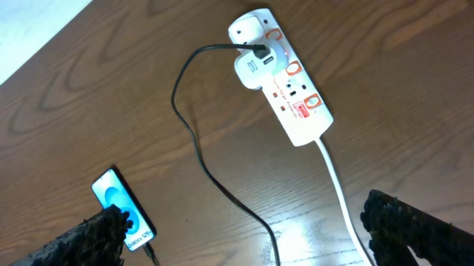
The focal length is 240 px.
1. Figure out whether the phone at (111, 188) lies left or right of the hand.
left
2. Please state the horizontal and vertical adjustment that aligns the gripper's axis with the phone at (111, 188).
left by 9.6 inches and down by 8.8 inches
